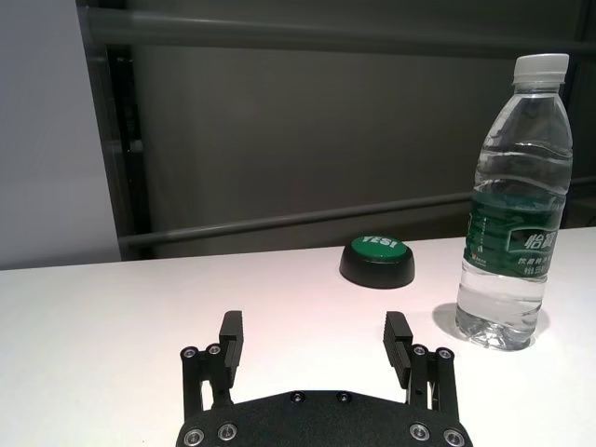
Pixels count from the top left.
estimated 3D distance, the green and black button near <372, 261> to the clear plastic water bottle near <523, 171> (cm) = 17
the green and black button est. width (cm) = 8
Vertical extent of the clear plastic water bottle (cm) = 22
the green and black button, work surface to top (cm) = 4
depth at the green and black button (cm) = 39
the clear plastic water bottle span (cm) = 22
